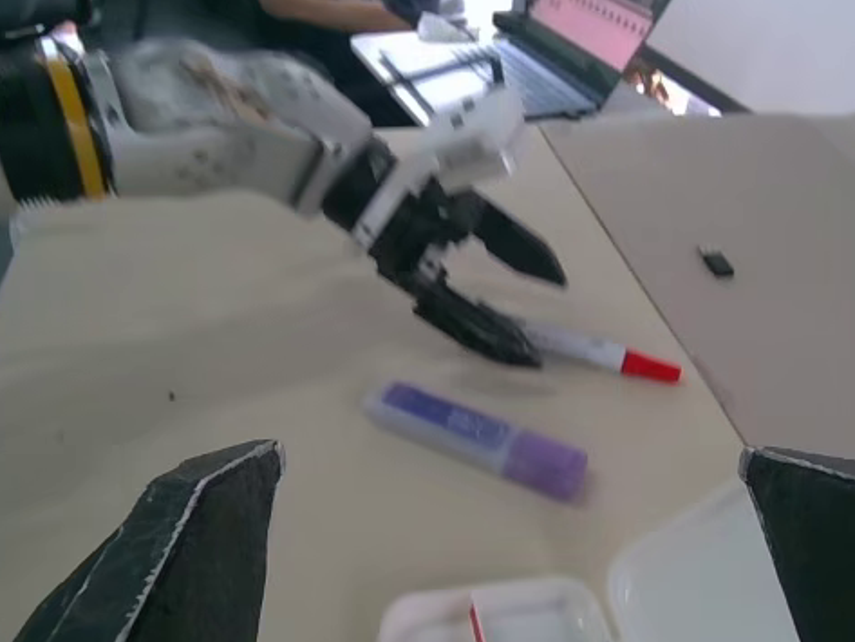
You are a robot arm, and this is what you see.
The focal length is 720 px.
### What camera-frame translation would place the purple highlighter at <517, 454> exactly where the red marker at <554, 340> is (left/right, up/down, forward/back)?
right 2.5 cm, up 5.8 cm and forward 7.0 cm

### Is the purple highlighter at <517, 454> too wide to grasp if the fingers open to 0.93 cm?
yep

